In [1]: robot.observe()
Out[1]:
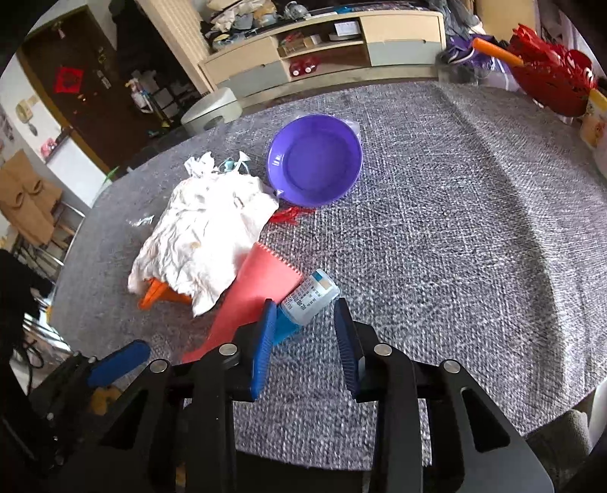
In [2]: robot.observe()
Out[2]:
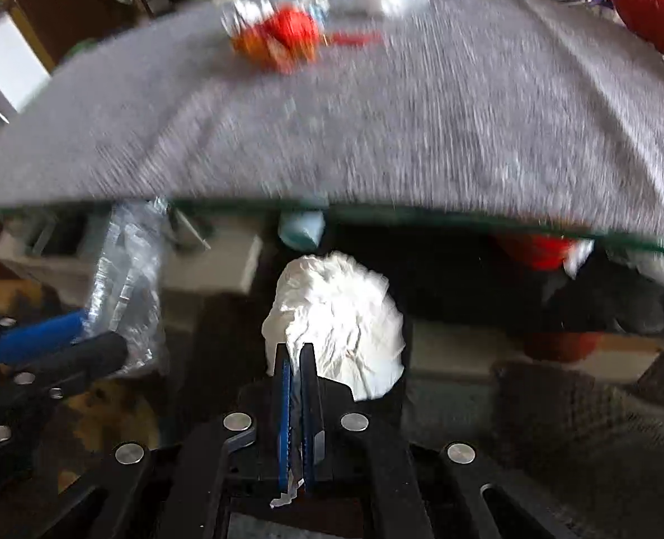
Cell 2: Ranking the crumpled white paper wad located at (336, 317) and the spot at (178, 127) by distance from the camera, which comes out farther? The spot at (178, 127)
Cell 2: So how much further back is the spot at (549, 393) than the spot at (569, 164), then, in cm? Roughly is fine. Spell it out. Five centimetres
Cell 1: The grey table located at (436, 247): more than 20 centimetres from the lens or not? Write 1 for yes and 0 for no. 0
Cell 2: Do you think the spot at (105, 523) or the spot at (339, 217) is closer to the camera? The spot at (105, 523)
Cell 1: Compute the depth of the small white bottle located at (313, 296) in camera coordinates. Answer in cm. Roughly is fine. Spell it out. Thirteen centimetres
